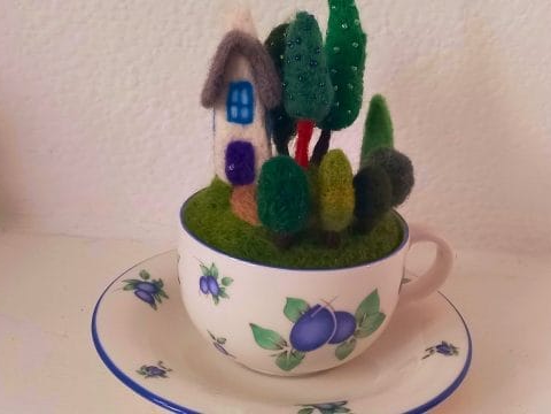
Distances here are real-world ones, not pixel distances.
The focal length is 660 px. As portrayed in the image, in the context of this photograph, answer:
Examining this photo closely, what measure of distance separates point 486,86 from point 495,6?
2.3 inches

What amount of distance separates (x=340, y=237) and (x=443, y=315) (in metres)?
0.13

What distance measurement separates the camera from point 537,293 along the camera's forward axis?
51 cm

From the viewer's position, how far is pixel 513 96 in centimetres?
49

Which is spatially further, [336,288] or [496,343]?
[496,343]

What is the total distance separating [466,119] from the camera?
1.66 ft

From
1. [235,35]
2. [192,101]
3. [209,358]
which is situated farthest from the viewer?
[192,101]

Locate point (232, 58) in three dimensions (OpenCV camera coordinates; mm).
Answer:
(-21, -73, 325)

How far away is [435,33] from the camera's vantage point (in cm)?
48

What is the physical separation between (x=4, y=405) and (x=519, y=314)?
0.35 metres

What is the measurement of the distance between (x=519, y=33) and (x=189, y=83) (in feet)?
0.81

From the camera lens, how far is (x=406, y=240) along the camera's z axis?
37 cm

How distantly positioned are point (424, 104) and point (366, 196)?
0.66 ft

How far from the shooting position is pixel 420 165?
1.73 feet

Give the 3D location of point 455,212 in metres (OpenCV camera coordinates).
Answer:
(0.15, 0.00, 0.54)

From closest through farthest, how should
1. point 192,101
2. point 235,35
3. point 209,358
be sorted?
point 235,35 < point 209,358 < point 192,101

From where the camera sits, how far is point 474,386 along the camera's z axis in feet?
1.30

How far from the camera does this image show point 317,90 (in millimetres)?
322

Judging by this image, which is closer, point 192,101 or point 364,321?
point 364,321

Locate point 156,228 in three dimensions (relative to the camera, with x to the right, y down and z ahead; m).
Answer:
(-0.10, 0.02, 0.58)

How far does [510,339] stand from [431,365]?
0.10 metres

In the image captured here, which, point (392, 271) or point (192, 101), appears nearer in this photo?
point (392, 271)

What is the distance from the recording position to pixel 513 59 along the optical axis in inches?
19.0
